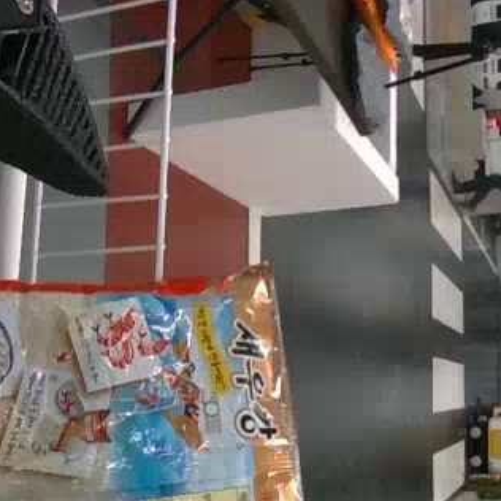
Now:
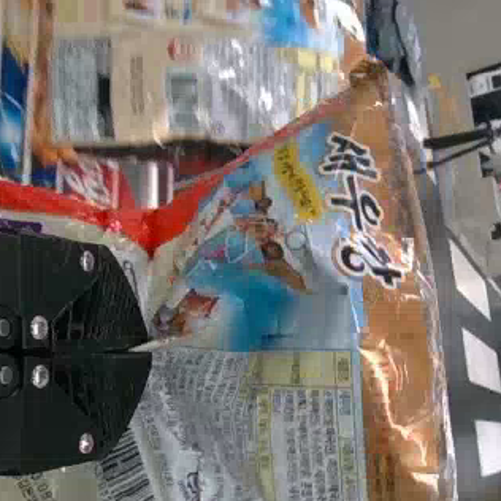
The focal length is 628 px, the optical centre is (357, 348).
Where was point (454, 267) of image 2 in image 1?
[431, 201]
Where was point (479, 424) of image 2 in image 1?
[437, 362]
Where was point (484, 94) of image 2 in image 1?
[486, 23]
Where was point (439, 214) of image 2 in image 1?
[422, 141]
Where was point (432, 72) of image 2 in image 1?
out of view
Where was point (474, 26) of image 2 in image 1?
out of view
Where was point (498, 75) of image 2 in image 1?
out of view
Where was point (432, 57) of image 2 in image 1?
out of view
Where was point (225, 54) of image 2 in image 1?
out of view
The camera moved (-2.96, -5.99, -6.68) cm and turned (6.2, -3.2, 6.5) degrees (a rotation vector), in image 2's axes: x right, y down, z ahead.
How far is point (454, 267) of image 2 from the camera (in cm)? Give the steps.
In image 1: (431, 201)
Lens distortion: small
Without the rotation = (431, 201) rotated by (-6.2, 3.2, -6.5) degrees = (452, 261)
Disparity in y = 261 - 267 = -6 px, too small to triangulate
Depth by eye ≈ 588.3 cm
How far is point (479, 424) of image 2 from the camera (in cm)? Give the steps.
In image 1: (437, 362)
Lens distortion: small
Without the rotation = (437, 362) rotated by (-6.2, 3.2, -6.5) degrees = (479, 419)
Disparity in y = 419 - 424 = -5 px, too small to triangulate
Depth by eye ≈ 562.8 cm
